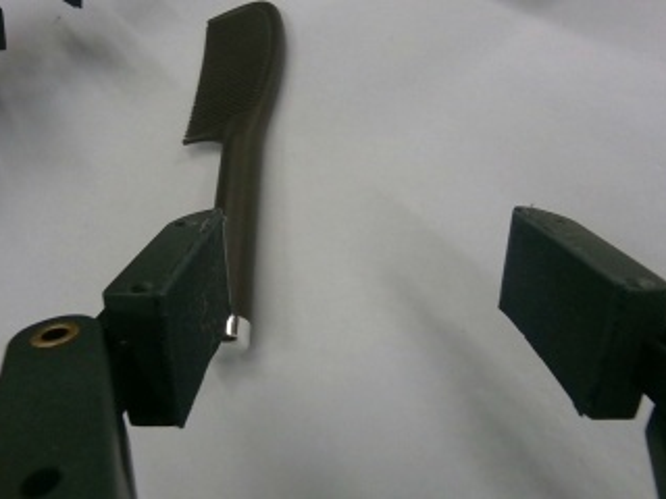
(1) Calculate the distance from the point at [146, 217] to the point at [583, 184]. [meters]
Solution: Roughly 0.192 m in a straight line.
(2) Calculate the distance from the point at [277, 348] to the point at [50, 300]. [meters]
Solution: Roughly 0.125 m in a straight line.
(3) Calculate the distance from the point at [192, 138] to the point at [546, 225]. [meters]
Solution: Roughly 0.186 m in a straight line.
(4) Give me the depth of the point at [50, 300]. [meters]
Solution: It's roughly 0.217 m from the lens.
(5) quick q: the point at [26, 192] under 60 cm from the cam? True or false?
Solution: True
